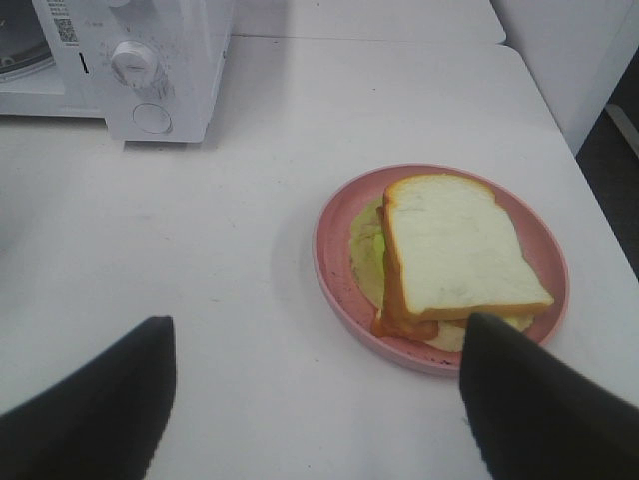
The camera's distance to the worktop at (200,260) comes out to 435 mm.
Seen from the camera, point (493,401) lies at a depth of 104 mm.
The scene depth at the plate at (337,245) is 434 mm.
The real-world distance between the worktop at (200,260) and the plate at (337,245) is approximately 121 mm.
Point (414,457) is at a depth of 335 mm.
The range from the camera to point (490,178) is 521 mm.
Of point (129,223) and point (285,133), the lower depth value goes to point (129,223).
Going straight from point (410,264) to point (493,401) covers 271 mm.
